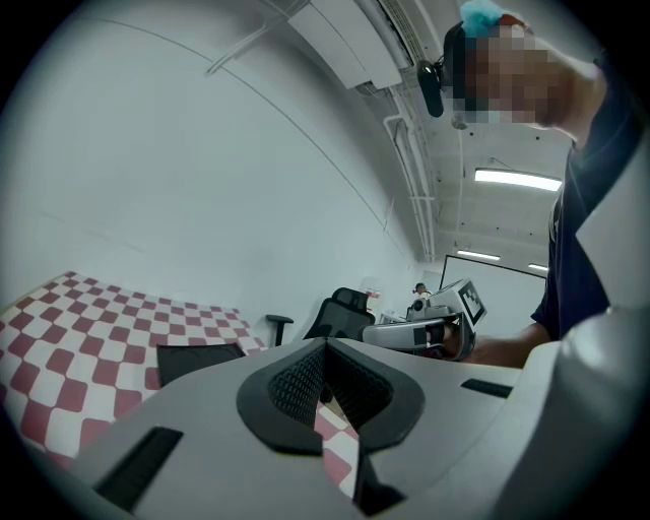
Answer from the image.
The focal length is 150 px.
[request] Pixel x=185, y=315 is how far from the camera, in m? No need to be exact. Format: JSON
[reply] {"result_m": 0.5}
[request] how far is pixel x=329, y=222 from pixel x=409, y=223 in real life
[m] No need to be exact. Format: JSON
[reply] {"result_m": 2.7}
[request] From pixel x=379, y=342, how far is pixel x=336, y=164, in m? No need to be exact. Format: JSON
[reply] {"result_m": 1.6}
[request] Please estimate how far pixel x=405, y=146 lies from pixel x=185, y=315. [m] No need to be exact. Format: JSON
[reply] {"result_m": 2.4}
[request] I want the depth gap: how far behind pixel x=379, y=342 is pixel x=405, y=146, in m? No need to be exact. Format: JSON
[reply] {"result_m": 1.3}
